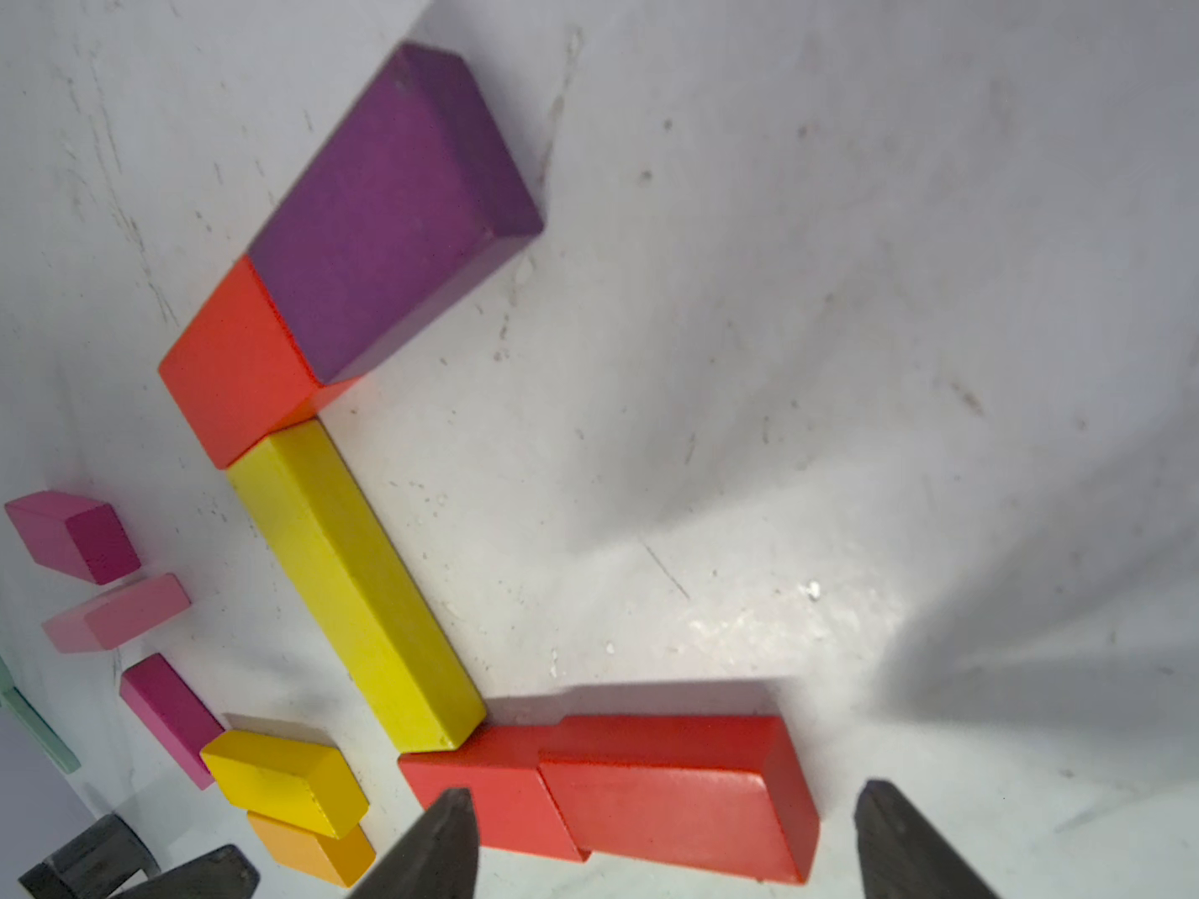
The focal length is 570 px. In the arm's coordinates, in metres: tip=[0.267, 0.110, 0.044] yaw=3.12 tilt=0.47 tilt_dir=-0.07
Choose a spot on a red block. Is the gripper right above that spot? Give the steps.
Red block: pixel (691, 793)
Going straight down, the gripper lands at: (734, 686)
Error right in the image ~ -0.003 m
Error up in the image ~ -0.016 m
Image right, in the arm's axes = (cos(yaw), sin(yaw)) = (cos(3.12), sin(3.12)) = (-1.000, 0.022)
Image up, in the arm's axes = (-sin(yaw), cos(yaw)) = (-0.022, -1.000)
Move = error right * image right + error up * image up = -0.003 * (-1.000, 0.022) + (-0.016) * (-0.022, -1.000) = (0.003, 0.016) m
New position = tip + move = (0.267, 0.110) + (0.003, 0.016) = (0.270, 0.126) m
Distance to move = sqrt(0.003**2 + 0.016**2) = 0.016 m
Lined up (within 0.02 m)? 0.016 < 0.02, so yes
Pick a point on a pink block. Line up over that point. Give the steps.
Pink block: pixel (159, 695)
Going straight down, the gripper lands at: (734, 686)
Error right in the image ~ -0.272 m
Error up in the image ~ -0.108 m
Image right, in the arm's axes = (cos(yaw), sin(yaw)) = (cos(3.12), sin(3.12)) = (-1.000, 0.022)
Image up, in the arm's axes = (-sin(yaw), cos(yaw)) = (-0.022, -1.000)
Move = error right * image right + error up * image up = -0.272 * (-1.000, 0.022) + (-0.108) * (-0.022, -1.000) = (0.274, 0.102) m
New position = tip + move = (0.267, 0.110) + (0.274, 0.102) = (0.541, 0.212) m
Distance to move = sqrt(0.274**2 + 0.102**2) = 0.292 m
Already lined up (within 0.02 m)? 0.292 >= 0.02, so no
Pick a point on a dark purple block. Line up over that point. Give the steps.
Dark purple block: pixel (405, 212)
Going straight down, the gripper lands at: (734, 686)
Error right in the image ~ -0.056 m
Error up in the image ~ 0.086 m
Image right, in the arm's axes = (cos(yaw), sin(yaw)) = (cos(3.12), sin(3.12)) = (-1.000, 0.022)
Image up, in the arm's axes = (-sin(yaw), cos(yaw)) = (-0.022, -1.000)
Move = error right * image right + error up * image up = -0.056 * (-1.000, 0.022) + 0.086 * (-0.022, -1.000) = (0.054, -0.087) m
New position = tip + move = (0.267, 0.110) + (0.054, -0.087) = (0.321, 0.023) m
Distance to move = sqrt(0.054**2 + (-0.087)**2) = 0.102 m
Already lined up (within 0.02 m)? 0.102 >= 0.02, so no
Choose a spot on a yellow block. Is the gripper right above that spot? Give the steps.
Yellow block: pixel (298, 492)
Going straight down, the gripper lands at: (734, 686)
Error right in the image ~ -0.108 m
Error up in the image ~ 0.027 m
Image right, in the arm's axes = (cos(yaw), sin(yaw)) = (cos(3.12), sin(3.12)) = (-1.000, 0.022)
Image up, in the arm's axes = (-sin(yaw), cos(yaw)) = (-0.022, -1.000)
Move = error right * image right + error up * image up = -0.108 * (-1.000, 0.022) + 0.027 * (-0.022, -1.000) = (0.107, -0.029) m
New position = tip + move = (0.267, 0.110) + (0.107, -0.029) = (0.374, 0.081) m
Distance to move = sqrt(0.107**2 + (-0.029)**2) = 0.111 m
Lined up (within 0.02 m)? 0.111 >= 0.02, so no
